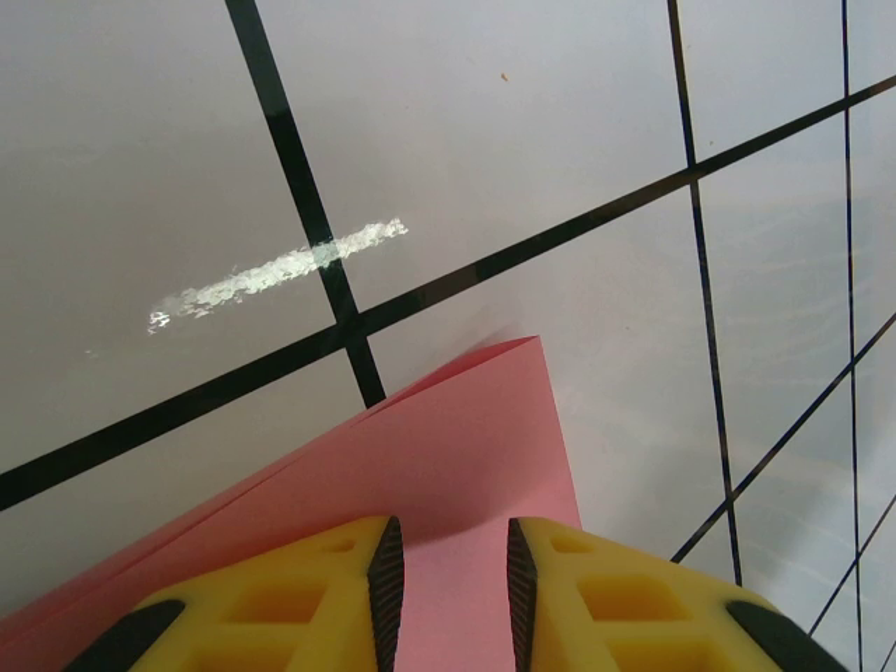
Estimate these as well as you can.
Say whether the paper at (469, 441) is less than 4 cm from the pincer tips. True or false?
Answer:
True.
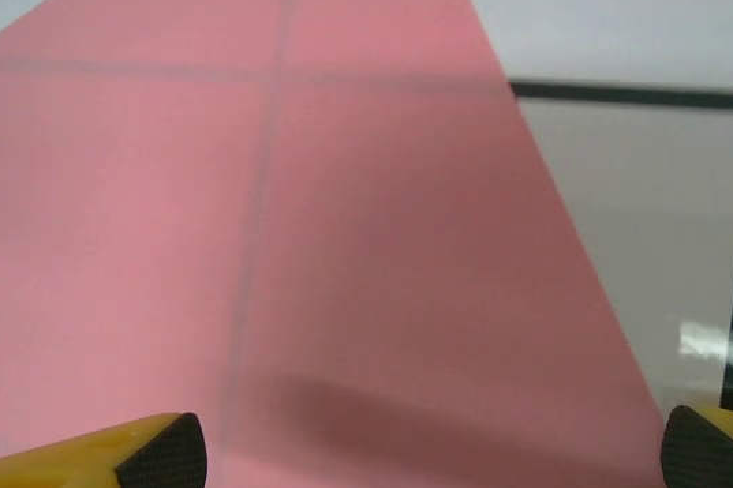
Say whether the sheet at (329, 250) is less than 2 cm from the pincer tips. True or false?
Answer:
False.
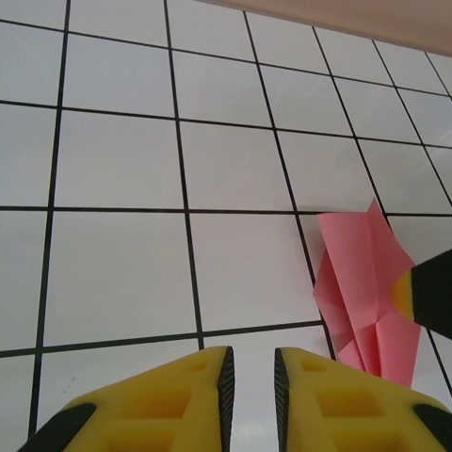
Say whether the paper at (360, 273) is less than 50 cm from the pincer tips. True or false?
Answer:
True.
